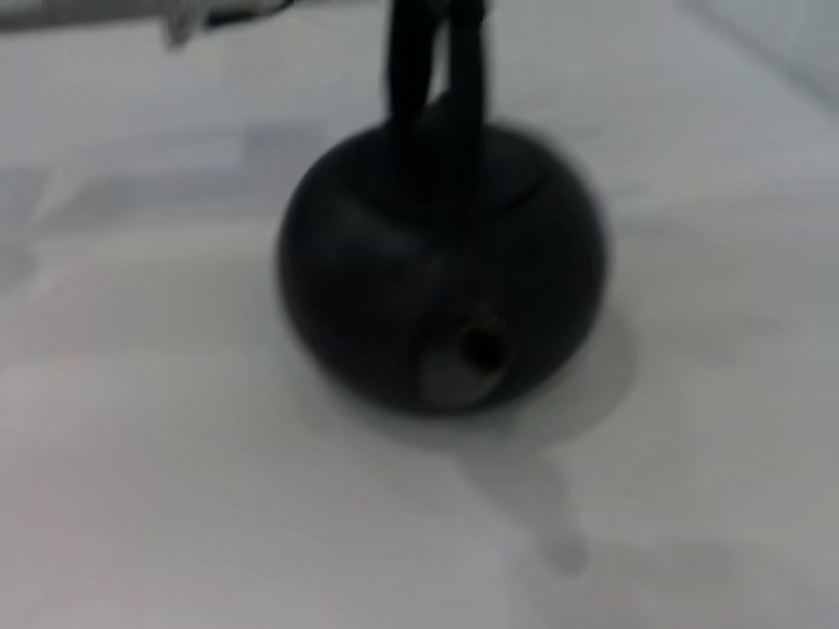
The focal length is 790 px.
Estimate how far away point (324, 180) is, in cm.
29.9
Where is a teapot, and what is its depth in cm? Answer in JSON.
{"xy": [439, 283], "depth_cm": 26.3}
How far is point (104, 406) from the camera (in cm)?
32.5
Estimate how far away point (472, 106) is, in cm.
24.2
